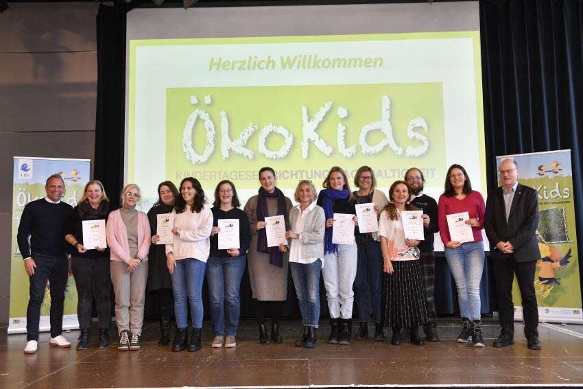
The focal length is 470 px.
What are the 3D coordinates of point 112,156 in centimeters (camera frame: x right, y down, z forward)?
(-235, -50, 615)

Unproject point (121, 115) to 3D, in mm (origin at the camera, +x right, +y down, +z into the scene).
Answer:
(-2240, -1036, 6160)

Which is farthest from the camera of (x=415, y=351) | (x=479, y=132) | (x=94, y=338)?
(x=479, y=132)

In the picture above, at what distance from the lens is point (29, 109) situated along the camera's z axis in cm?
637

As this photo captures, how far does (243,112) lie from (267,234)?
2240mm

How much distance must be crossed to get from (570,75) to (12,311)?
285 inches

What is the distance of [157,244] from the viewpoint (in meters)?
4.29

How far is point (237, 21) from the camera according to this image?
6.05m

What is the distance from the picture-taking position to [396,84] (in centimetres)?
582

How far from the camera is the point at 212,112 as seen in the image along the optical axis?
586 centimetres

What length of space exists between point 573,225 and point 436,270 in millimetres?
1598

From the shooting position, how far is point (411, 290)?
4059 millimetres

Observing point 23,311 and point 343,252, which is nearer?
point 343,252

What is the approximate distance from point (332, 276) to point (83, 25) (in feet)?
16.4

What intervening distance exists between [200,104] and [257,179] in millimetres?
1196

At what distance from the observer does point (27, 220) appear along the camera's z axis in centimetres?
425

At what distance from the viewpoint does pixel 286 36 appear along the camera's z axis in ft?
19.7

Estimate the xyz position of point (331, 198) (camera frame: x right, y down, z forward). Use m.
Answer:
(0.36, 0.04, 4.25)

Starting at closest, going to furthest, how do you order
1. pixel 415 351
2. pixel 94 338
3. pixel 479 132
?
pixel 415 351 → pixel 94 338 → pixel 479 132

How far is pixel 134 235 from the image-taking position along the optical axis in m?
4.19

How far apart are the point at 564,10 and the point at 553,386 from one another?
515 centimetres

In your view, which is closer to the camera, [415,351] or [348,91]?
[415,351]

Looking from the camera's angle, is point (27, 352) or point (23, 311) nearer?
point (27, 352)
